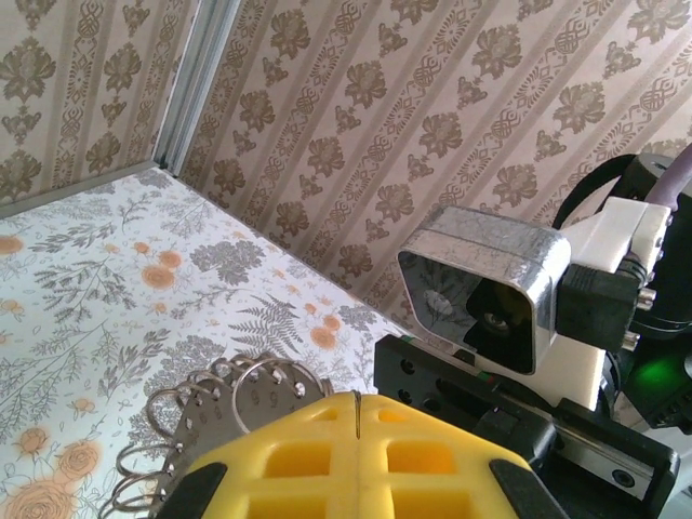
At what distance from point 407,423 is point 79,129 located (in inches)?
25.75

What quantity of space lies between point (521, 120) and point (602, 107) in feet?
0.349

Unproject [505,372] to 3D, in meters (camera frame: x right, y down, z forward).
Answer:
(0.057, 0.041, 0.154)

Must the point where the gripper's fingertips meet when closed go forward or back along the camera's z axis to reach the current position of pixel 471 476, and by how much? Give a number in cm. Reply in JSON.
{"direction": "back", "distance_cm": 3.3}

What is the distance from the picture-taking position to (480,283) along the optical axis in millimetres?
109

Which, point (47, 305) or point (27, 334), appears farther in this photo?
point (47, 305)

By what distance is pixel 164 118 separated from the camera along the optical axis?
0.730 meters

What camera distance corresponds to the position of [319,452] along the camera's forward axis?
7.1cm

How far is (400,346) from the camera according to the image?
0.164m

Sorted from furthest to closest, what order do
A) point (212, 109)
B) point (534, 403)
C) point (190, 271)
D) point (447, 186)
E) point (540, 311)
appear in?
point (212, 109) → point (447, 186) → point (190, 271) → point (534, 403) → point (540, 311)

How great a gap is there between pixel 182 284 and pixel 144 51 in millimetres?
337

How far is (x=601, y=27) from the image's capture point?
54.7 centimetres

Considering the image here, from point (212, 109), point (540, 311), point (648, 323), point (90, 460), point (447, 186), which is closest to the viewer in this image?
point (540, 311)

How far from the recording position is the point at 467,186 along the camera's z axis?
26.65 inches

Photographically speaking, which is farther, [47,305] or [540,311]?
[47,305]

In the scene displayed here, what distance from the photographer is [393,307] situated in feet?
2.643

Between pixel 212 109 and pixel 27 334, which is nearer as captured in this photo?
pixel 27 334

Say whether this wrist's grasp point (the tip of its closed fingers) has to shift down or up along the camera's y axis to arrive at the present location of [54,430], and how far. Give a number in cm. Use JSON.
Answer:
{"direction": "down", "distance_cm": 11.1}

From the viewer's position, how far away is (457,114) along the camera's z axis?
635mm

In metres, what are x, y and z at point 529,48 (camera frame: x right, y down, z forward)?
(0.248, -0.293, 0.577)

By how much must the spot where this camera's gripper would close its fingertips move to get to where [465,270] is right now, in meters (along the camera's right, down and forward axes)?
(0.028, -0.032, 0.014)

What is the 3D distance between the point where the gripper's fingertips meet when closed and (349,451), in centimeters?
2.7

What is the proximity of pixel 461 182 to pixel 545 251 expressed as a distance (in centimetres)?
60.1

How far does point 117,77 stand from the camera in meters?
0.572

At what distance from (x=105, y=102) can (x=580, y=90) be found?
662mm

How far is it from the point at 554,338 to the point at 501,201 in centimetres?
59.2

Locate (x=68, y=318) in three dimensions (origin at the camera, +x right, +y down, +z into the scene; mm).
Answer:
(-294, 61, 436)
